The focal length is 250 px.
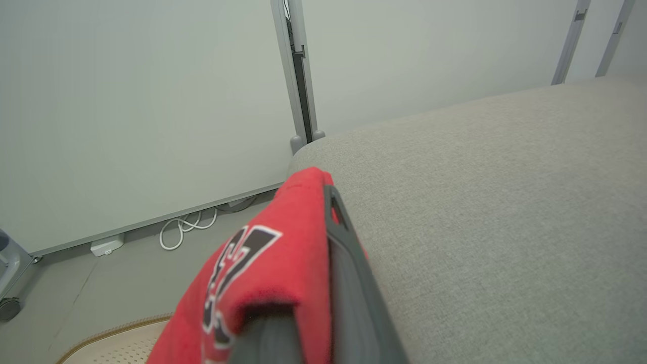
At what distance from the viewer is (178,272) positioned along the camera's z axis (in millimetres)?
711

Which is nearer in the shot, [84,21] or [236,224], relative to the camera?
[84,21]

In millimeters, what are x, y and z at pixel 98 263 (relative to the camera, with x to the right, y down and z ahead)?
(-735, 275, 774)

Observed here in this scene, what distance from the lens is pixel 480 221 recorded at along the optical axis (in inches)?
10.14

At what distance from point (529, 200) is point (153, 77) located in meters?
0.79

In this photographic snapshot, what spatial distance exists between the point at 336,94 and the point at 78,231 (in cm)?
93.4

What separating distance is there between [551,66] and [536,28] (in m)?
0.22

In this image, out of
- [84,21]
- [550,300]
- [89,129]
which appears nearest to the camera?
[550,300]

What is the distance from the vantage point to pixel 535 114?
17.15 inches

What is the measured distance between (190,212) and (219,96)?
41.7 cm

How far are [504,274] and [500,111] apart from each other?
1.249 feet

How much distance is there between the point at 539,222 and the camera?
0.24 meters

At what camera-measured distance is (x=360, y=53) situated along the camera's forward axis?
723 millimetres

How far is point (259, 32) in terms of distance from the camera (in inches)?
24.71

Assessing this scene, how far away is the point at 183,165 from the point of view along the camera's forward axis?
29.40 inches

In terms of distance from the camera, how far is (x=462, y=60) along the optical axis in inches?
32.47

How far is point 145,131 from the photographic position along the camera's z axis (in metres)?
0.67

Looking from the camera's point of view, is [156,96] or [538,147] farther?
[156,96]

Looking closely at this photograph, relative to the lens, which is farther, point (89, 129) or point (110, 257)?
point (110, 257)

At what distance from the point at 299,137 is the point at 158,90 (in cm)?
40.7

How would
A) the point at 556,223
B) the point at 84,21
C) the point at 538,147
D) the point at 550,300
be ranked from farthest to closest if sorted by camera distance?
the point at 84,21 → the point at 538,147 → the point at 556,223 → the point at 550,300

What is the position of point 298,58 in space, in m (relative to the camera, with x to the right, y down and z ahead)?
(-0.066, -0.345, 0.691)

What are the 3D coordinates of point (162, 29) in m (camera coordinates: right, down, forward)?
(-0.376, -0.357, 0.562)
